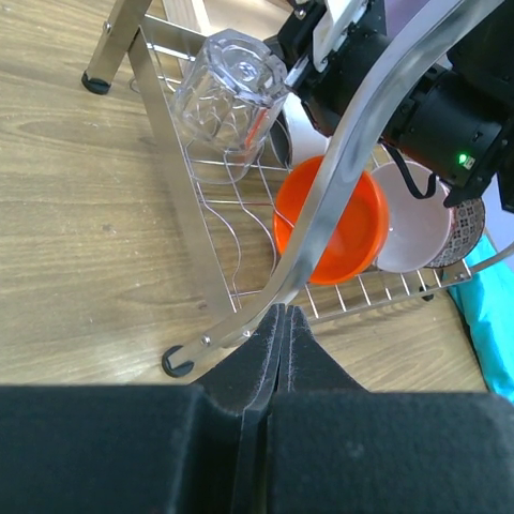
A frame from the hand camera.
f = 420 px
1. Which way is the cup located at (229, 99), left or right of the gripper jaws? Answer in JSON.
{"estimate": "left"}
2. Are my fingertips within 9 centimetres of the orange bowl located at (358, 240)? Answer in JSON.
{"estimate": false}
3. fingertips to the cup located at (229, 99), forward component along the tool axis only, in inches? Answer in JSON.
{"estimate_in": 8.6}
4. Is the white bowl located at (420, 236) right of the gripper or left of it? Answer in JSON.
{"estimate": "right"}
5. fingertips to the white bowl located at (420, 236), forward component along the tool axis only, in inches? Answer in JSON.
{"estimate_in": 8.6}
